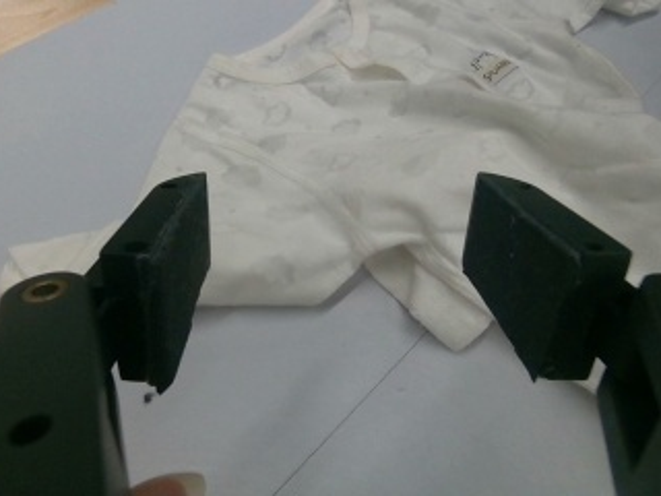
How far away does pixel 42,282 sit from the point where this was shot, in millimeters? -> 74 millimeters
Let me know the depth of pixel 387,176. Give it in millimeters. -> 240 millimeters
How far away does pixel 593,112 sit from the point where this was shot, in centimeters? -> 26.2 centimeters
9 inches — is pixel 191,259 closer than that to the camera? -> Yes
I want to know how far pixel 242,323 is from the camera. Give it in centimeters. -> 19.6 centimeters
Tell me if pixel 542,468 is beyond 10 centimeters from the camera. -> Yes
